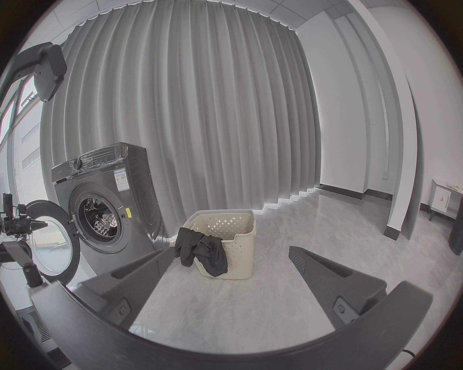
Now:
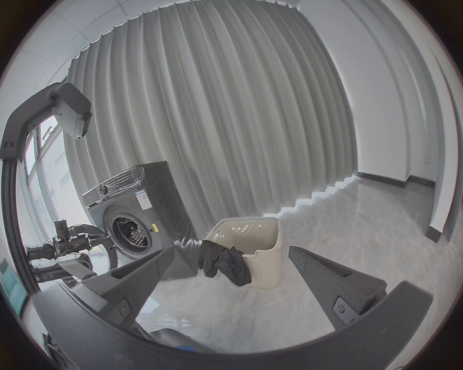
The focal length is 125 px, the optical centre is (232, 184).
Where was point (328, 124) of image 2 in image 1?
[298, 140]
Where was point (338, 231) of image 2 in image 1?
[302, 230]
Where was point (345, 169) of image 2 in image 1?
[308, 180]
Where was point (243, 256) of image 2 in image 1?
[222, 241]
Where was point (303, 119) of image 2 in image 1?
[277, 132]
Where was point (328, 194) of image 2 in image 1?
[292, 201]
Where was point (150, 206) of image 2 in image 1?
[127, 187]
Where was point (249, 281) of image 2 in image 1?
[226, 271]
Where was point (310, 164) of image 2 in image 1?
[278, 172]
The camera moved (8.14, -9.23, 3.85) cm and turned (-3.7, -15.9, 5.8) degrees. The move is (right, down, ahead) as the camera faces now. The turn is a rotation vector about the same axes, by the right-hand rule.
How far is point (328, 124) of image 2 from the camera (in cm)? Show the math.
Same point in image 1: (298, 140)
Lens distortion: too large to triangulate
Depth ≈ 106.9 cm
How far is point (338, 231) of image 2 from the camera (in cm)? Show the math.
Same point in image 1: (302, 230)
Lens distortion: too large to triangulate
Depth ≈ 73.3 cm
